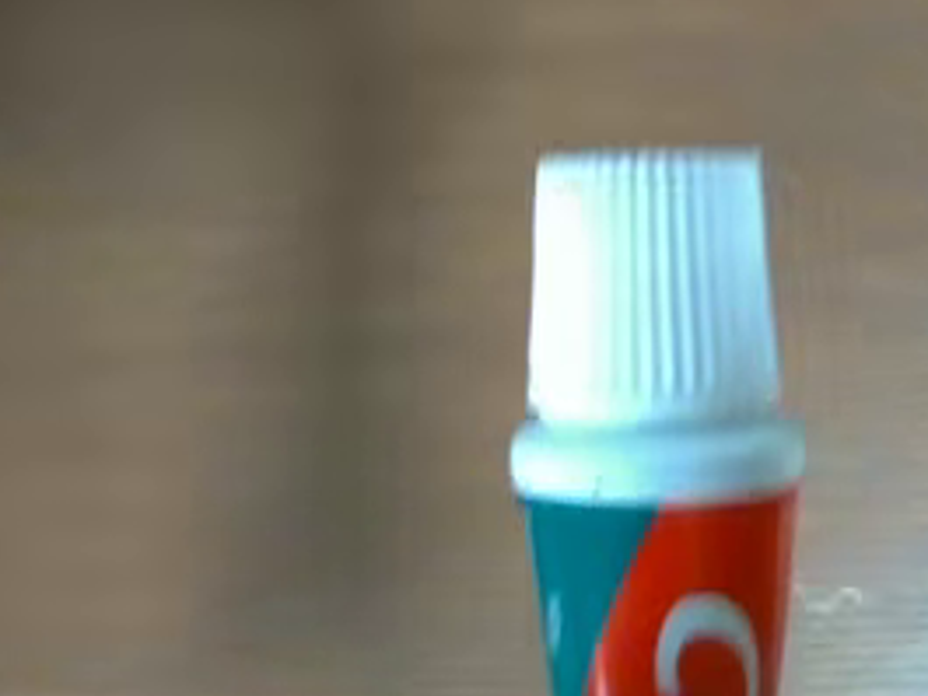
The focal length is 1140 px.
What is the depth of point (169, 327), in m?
0.179
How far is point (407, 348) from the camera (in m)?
0.178
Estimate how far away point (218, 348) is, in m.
0.179
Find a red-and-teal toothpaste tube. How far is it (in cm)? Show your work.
Position in the image: (656, 445)
Endpoints: (537, 578), (789, 578)
Apparent size = 789 - 537 = 252 px
Physical size ≈ 1.7 cm
Distance = focal length · physical size / apparent size = 1140 · 1.7 / 252 = 7.7 cm
